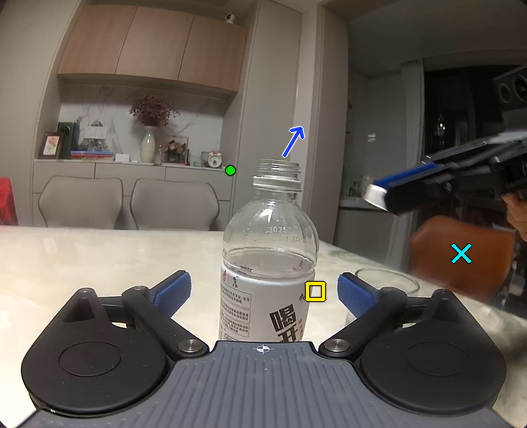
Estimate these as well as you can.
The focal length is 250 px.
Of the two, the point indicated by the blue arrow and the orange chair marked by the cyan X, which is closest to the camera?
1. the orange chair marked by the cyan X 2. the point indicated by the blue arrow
1.

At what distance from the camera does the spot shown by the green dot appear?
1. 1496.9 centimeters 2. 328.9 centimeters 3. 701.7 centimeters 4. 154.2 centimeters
4.

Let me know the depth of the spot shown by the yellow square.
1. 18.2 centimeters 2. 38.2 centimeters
2.

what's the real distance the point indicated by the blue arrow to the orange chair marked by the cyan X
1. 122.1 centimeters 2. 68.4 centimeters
1.

